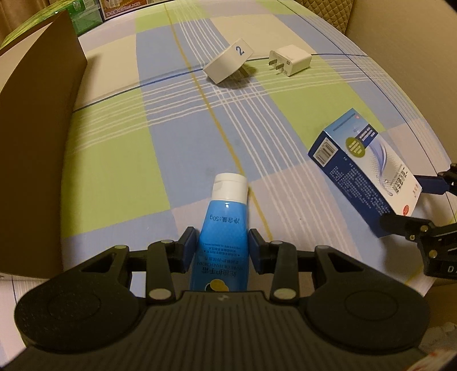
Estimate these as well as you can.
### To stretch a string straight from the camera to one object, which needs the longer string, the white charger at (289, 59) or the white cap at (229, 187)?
The white charger.

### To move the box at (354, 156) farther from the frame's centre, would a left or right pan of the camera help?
Left.

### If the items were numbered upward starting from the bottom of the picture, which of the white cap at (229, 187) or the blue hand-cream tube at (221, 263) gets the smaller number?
The blue hand-cream tube.

